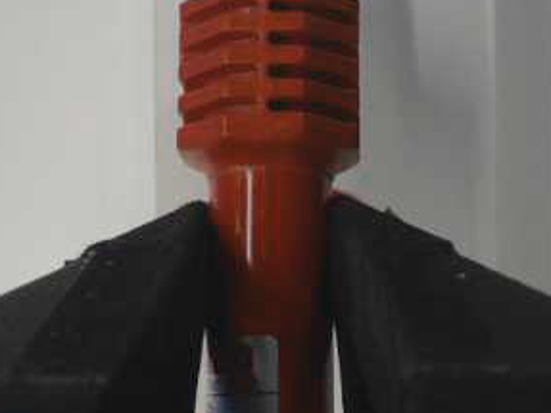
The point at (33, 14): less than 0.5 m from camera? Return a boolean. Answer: true
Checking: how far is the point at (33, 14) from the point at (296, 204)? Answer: I get 0.085 m.
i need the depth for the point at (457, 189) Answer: It's 0.208 m away.
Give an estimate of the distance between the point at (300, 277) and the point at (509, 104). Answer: Close to 0.079 m.
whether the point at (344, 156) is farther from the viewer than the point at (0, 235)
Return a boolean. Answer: false
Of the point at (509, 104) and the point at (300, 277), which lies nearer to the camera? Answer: The closer one is the point at (300, 277).
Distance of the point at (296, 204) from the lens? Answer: Roughly 0.155 m from the viewpoint.
